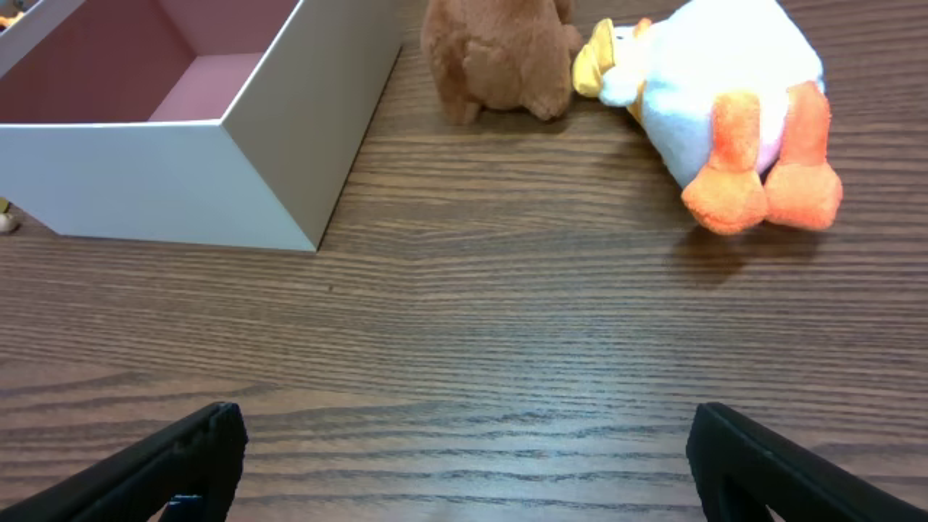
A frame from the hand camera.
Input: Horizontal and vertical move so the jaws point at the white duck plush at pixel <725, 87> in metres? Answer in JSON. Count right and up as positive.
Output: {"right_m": 0.106, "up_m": 0.056}
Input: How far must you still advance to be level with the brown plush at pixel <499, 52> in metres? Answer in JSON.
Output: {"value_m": 0.196}
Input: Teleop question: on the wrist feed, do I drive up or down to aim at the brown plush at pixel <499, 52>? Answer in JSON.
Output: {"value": "up"}
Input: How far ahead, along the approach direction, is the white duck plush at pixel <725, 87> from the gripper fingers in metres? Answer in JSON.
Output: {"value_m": 0.127}
